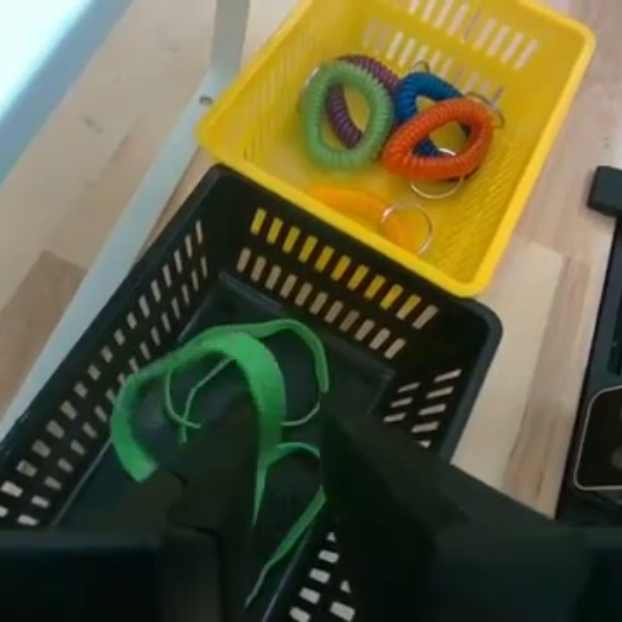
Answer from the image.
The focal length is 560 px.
If the camera image were flipped horizontally, on which side of the orange coil seen at (453,111) would the purple coil seen at (346,130) appear, right or left?
right
If the purple coil seen at (346,130) were moved to the other side of the orange coil seen at (453,111), which way would it travel in the picture, left or right?
right
